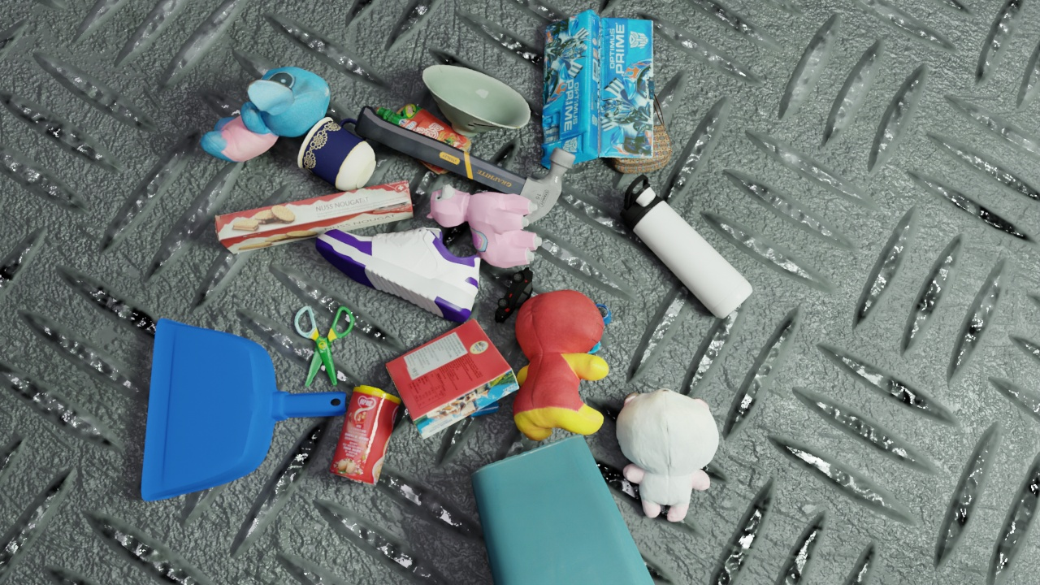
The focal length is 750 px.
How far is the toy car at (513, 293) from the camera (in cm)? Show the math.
Edge pixels: (529, 268), (497, 323)
True size ~ 9.2 cm
Size in the image = sqrt((529 - 497)**2 + (323 - 268)**2) = 64 px
Distance = focal length * true size / size in the image = 750 * 9.2 / 64 = 107.8 cm
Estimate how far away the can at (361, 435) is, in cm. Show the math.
Edge pixels: (379, 388), (352, 480)
True size ~ 12.9 cm
Size in the image = sqrt((379 - 352)**2 + (480 - 388)**2) = 96 px
Distance = focal length * true size / size in the image = 750 * 12.9 / 96 = 100.8 cm
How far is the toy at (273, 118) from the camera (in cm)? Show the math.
Edge pixels: (219, 158), (316, 74)
True size ~ 18.3 cm
Size in the image = sqrt((316 - 219)**2 + (158 - 74)**2) = 128 px
Distance = focal length * true size / size in the image = 750 * 18.3 / 128 = 107.2 cm
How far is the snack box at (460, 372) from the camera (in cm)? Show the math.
Edge pixels: (403, 403), (499, 351)
True size ~ 14.7 cm
Size in the image = sqrt((499 - 403)**2 + (403 - 351)**2) = 109 px
Distance = focal length * true size / size in the image = 750 * 14.7 / 109 = 101.1 cm
